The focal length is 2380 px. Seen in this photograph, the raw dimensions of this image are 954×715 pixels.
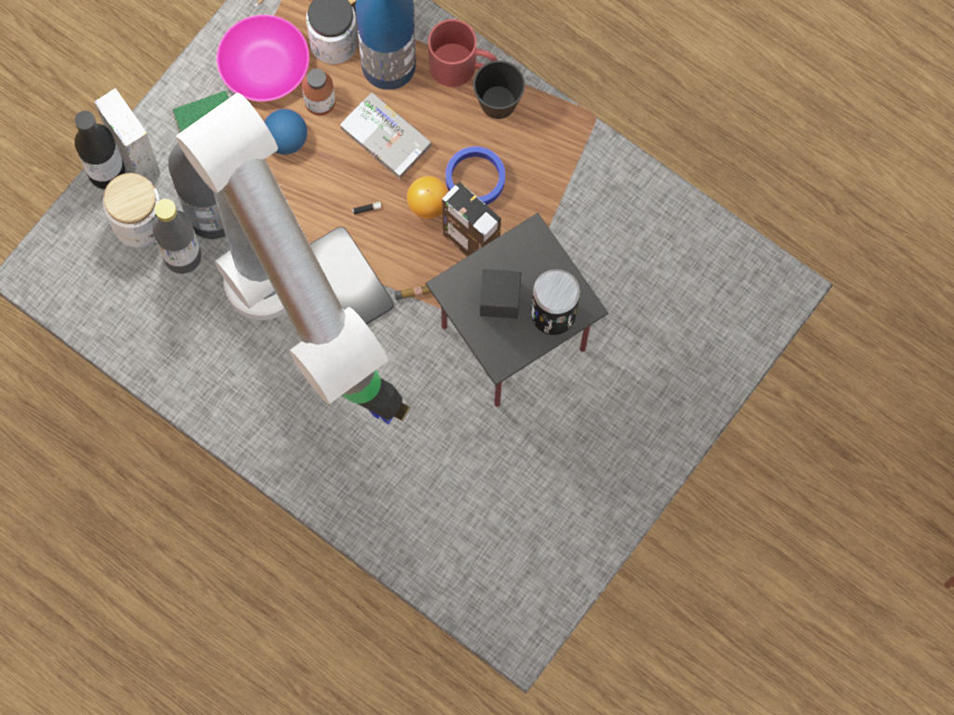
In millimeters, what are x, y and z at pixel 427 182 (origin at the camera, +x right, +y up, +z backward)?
(-78, 273, -3722)

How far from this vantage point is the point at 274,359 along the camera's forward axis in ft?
12.167

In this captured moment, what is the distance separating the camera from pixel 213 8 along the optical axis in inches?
178.33

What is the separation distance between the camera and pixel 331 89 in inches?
147.52

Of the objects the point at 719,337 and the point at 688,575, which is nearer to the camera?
the point at 719,337

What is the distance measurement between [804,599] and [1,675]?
1427 millimetres

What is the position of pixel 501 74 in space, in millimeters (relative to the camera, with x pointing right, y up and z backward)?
(39, 451, -3789)

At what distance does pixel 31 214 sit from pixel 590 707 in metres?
1.370

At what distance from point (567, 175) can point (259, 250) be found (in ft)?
2.671

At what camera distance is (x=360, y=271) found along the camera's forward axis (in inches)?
147.15

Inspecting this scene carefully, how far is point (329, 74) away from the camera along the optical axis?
3.832 m

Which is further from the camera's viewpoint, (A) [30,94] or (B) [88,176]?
(A) [30,94]

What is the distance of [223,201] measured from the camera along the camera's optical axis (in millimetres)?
3244

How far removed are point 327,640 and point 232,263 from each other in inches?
35.26

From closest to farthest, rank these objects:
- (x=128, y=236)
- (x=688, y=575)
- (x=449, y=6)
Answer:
(x=128, y=236)
(x=688, y=575)
(x=449, y=6)

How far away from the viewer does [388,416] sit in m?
3.338

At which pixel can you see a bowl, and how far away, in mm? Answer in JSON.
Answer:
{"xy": [263, 58], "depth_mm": 3834}

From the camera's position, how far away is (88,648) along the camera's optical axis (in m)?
4.211
